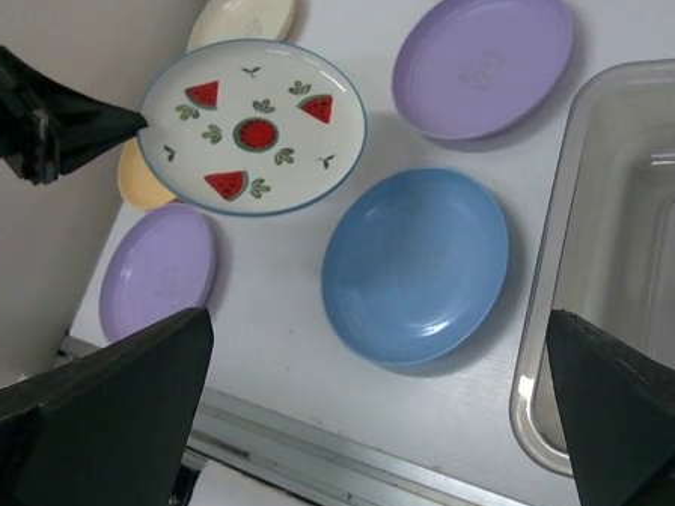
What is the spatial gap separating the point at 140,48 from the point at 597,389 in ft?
3.253

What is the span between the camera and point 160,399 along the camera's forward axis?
12.3 centimetres

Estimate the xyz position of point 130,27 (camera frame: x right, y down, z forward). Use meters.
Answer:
(-0.320, -0.350, 0.948)

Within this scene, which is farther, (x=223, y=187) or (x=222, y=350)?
(x=222, y=350)

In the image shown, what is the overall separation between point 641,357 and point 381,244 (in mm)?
503

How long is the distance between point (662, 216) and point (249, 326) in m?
0.439

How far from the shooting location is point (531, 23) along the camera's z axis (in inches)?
23.52

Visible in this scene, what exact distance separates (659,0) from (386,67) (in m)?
0.300

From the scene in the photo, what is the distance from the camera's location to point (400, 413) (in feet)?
1.763

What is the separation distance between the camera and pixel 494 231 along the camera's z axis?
1.729 ft

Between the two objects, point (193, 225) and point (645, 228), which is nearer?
point (645, 228)

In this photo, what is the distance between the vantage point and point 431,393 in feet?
1.723

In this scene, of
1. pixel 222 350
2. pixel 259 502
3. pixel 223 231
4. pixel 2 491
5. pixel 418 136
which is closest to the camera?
pixel 2 491

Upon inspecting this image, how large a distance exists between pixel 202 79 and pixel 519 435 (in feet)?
1.378

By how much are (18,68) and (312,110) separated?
0.240m

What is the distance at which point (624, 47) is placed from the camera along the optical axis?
1.732ft

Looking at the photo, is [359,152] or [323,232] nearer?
[359,152]

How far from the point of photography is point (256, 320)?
67.5cm

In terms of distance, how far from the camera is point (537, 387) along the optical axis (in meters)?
0.391

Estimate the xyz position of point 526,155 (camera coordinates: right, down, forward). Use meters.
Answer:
(0.180, -0.093, 0.549)

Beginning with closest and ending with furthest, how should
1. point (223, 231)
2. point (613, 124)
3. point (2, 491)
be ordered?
point (2, 491) → point (613, 124) → point (223, 231)

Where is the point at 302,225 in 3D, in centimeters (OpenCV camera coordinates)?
(-3.9, -3.2, 68.5)

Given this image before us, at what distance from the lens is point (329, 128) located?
55.9 centimetres
